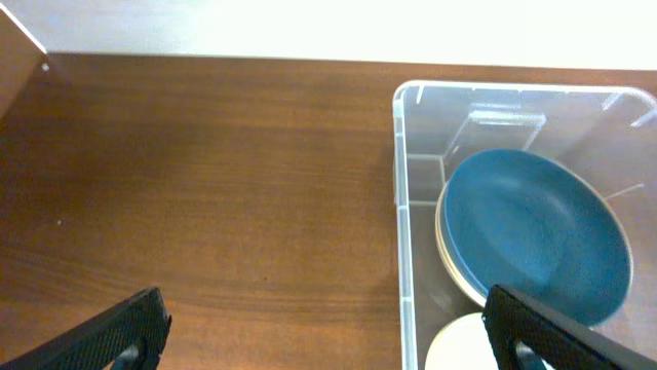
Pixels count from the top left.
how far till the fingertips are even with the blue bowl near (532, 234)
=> 10.4 in
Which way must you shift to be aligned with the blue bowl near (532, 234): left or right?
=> right
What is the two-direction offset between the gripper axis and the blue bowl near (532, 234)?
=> right: 9.7 in and down: 6.2 in
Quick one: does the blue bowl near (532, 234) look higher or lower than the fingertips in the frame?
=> higher
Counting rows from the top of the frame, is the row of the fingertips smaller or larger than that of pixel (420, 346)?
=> smaller
